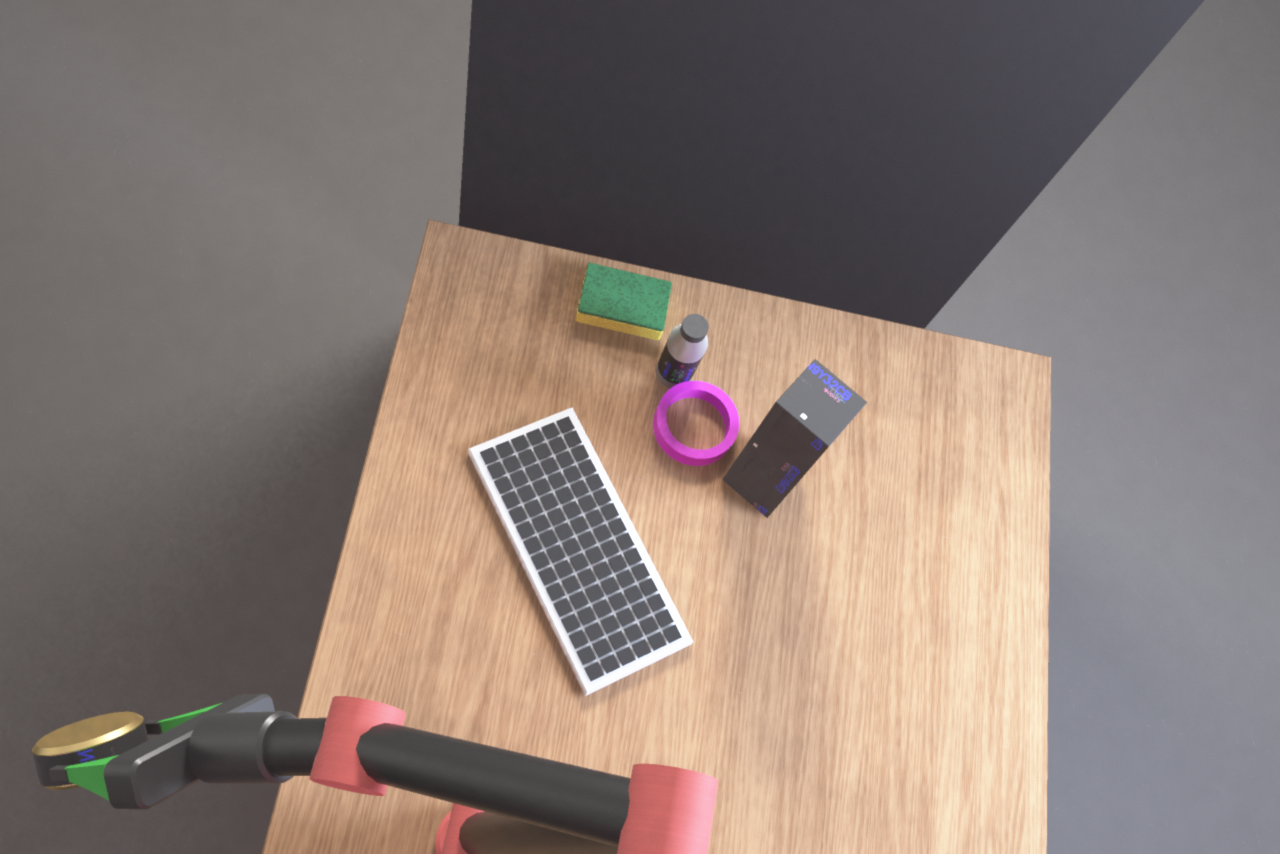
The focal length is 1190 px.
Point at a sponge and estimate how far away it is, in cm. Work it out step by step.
Pixel: (624, 301)
Opposite edges: (581, 291), (666, 311)
Span in the image = sqrt((666 - 581)**2 + (311 - 291)**2) = 87 px
Actual span ~ 10.5 cm
Depth = focal length * actual span / span in the image = 1190 * 10.5 / 87 = 143.6 cm
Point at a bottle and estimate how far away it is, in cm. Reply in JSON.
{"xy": [683, 351], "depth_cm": 133.5}
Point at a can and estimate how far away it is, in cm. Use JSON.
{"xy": [87, 744], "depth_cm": 94.1}
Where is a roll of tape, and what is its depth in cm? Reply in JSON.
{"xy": [706, 395], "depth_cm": 140.7}
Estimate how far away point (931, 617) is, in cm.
136.3
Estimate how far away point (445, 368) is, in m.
1.378
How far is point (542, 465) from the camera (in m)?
1.335
